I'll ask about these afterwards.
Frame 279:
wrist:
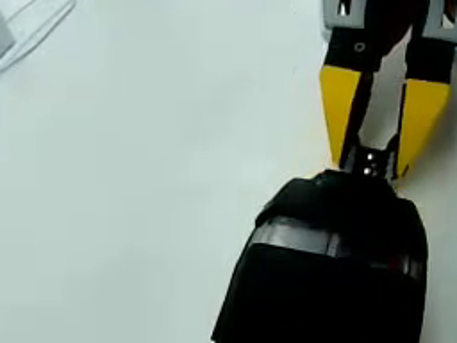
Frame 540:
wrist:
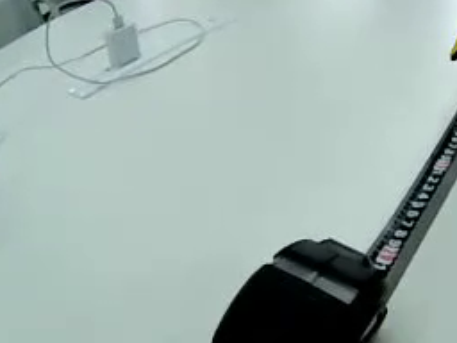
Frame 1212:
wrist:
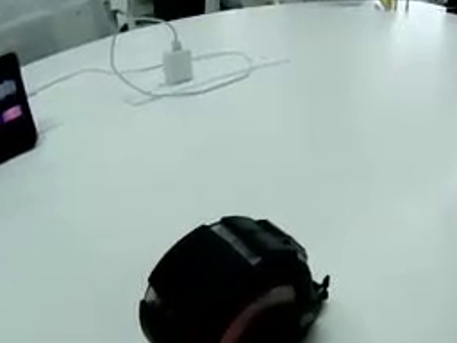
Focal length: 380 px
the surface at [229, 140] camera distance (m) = 0.42
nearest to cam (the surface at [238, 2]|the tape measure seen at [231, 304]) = tape measure seen at [231, 304]
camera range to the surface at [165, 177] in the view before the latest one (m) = 0.30
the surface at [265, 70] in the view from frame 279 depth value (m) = 0.25
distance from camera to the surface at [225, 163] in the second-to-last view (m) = 0.31
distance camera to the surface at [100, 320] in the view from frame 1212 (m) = 0.23
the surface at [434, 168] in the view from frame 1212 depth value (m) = 0.34
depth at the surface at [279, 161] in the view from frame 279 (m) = 0.20
